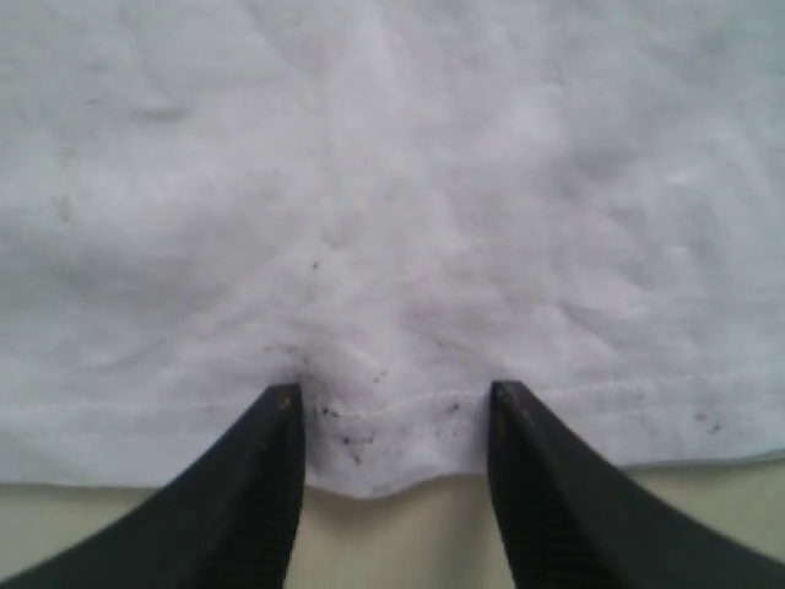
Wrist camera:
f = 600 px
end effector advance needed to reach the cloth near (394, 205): 0.7 cm
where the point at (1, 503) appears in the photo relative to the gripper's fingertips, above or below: below
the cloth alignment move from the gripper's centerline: 0.1 cm to the left, 4.3 cm up
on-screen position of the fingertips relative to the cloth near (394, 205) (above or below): below
